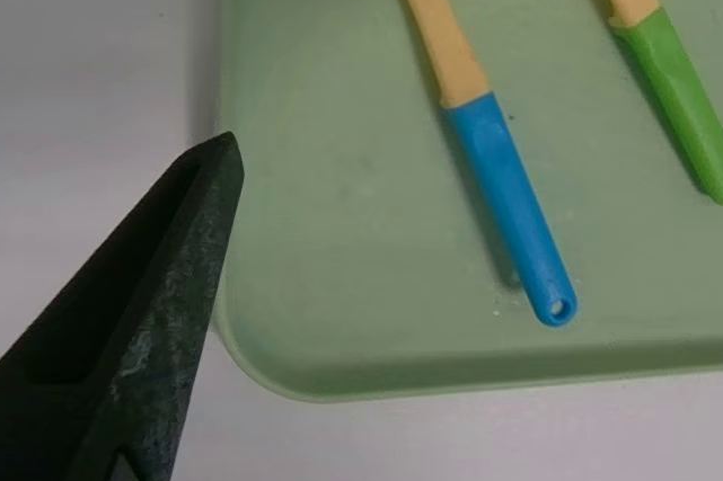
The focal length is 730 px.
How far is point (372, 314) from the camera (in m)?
0.228
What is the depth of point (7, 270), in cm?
19.5
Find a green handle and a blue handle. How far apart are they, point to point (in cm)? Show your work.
Green handle: at (654, 42), depth: about 22.6 cm
Blue handle: at (479, 121), depth: about 21.3 cm
Difference in the image plane: about 6.1 cm
Depth difference = 22.6 - 21.3 = 1.3 cm
Distance = sqrt(difference in the image plane^2 + depth difference^2) = sqrt(6.1^2 + 1.3^2) = 6.2 cm
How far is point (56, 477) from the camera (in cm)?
6.4
